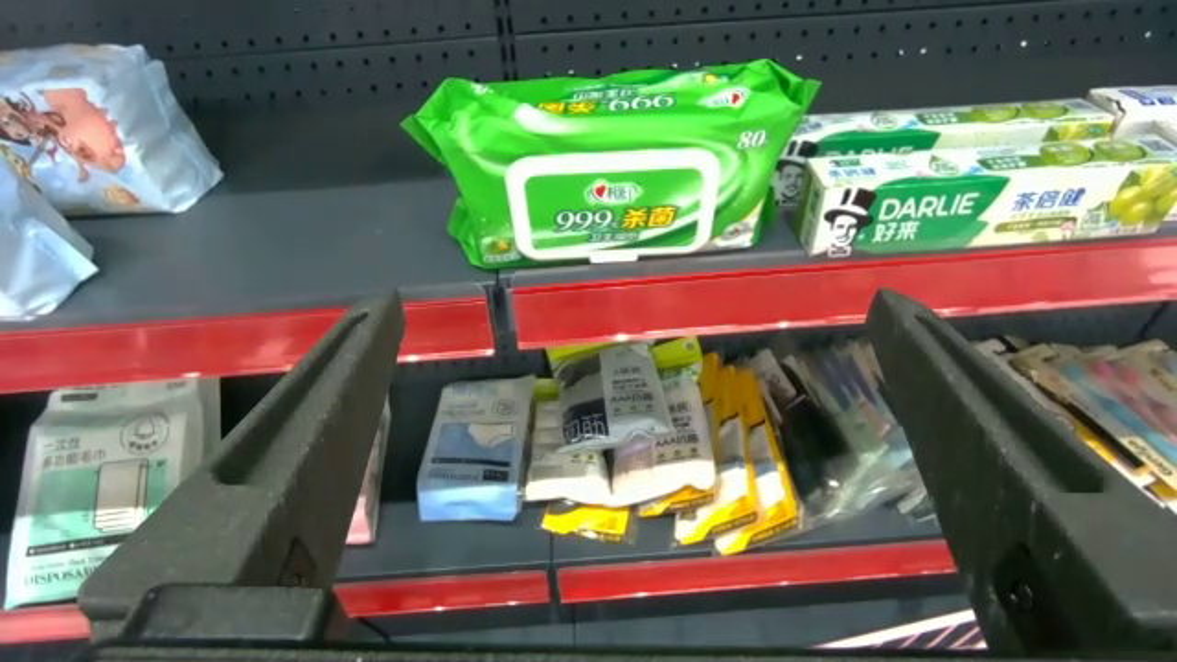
**If the green wipes pack at (611, 166) and the tall pale blue wipes pack at (471, 462) were slid sideways until both sat on one line of sight from the camera, which would be hidden behind the other, the tall pale blue wipes pack at (471, 462) or the green wipes pack at (611, 166)?**
The tall pale blue wipes pack.

**Trimming the image upward from its lower edge, which of the tall pale blue wipes pack at (471, 462) or the green wipes pack at (611, 166) is the first to be trimmed off?**
The tall pale blue wipes pack.

